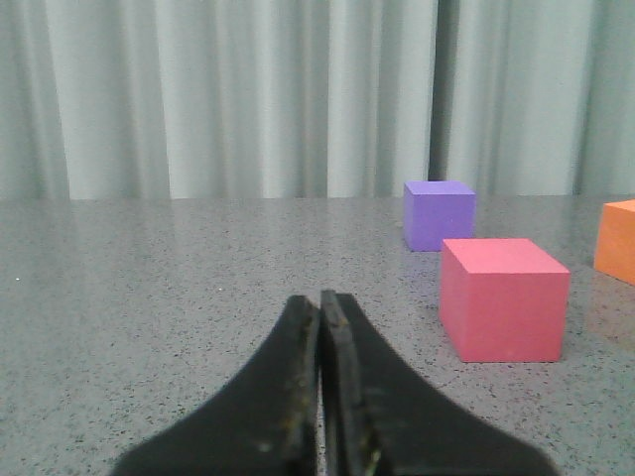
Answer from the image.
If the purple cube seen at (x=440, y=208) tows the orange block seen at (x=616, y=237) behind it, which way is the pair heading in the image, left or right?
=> left
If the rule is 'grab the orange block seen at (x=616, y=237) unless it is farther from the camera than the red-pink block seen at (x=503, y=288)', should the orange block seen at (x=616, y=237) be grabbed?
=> no
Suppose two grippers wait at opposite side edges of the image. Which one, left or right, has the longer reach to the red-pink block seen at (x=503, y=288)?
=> left
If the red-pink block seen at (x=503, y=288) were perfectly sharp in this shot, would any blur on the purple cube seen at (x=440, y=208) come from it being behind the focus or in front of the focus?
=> behind the focus
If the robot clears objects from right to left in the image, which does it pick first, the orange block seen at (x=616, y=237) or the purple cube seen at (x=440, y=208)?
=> the orange block
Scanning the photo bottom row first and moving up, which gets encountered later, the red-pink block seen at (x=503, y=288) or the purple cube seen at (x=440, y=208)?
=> the purple cube
